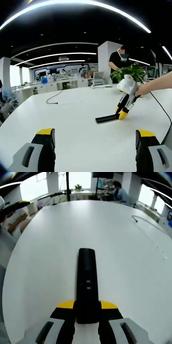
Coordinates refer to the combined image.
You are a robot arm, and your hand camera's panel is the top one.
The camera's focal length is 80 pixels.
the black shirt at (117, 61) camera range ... 1315 mm
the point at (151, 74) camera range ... 4700 mm
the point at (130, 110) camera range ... 377 mm
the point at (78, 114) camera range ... 402 mm
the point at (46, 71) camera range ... 5150 mm
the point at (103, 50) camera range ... 3357 mm
